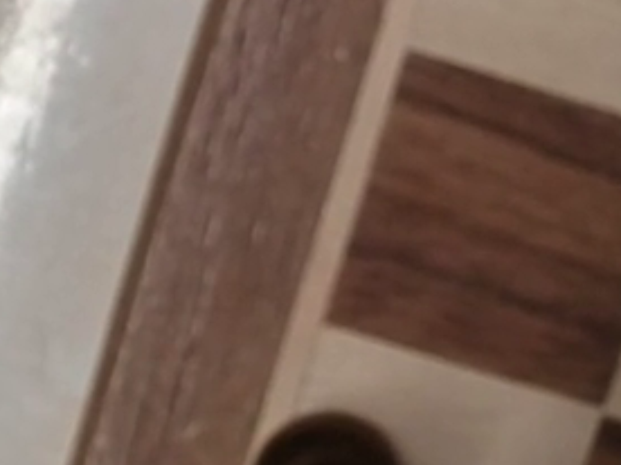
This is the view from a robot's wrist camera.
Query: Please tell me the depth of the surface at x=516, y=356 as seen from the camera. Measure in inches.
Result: 5 inches
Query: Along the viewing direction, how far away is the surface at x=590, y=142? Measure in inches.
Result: 5 inches
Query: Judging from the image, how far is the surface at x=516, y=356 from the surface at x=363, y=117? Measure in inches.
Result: 1 inch
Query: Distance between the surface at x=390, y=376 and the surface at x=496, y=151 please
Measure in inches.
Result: 1 inch
